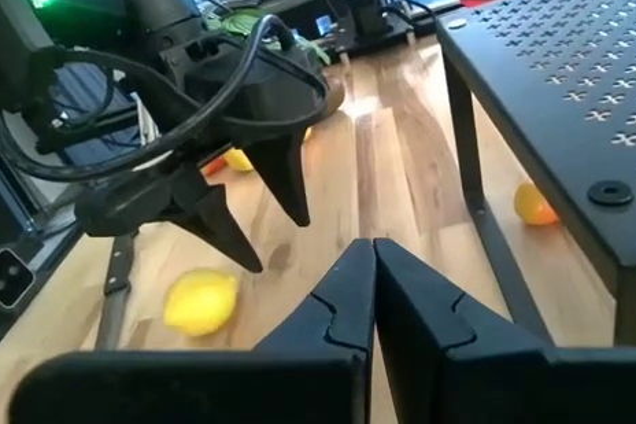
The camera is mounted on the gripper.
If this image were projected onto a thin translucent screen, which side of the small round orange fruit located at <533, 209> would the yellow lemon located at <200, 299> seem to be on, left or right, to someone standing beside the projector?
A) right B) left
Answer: B) left
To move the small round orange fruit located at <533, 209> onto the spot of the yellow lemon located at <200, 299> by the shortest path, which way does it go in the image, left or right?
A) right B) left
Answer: B) left
